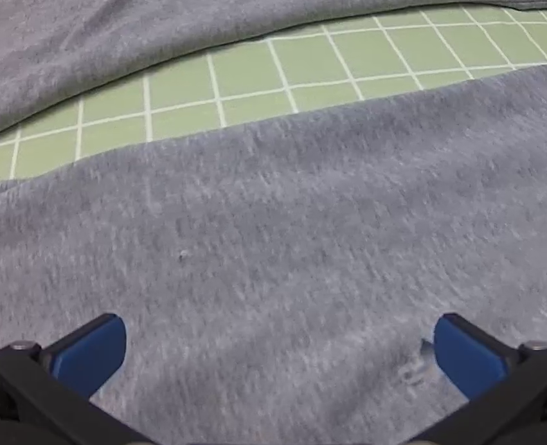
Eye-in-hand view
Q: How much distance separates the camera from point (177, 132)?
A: 9.4 inches
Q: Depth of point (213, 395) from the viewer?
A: 6.3 inches
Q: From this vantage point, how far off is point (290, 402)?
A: 6.3 inches
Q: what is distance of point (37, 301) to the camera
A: 7.0 inches
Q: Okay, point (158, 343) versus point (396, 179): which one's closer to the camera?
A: point (158, 343)
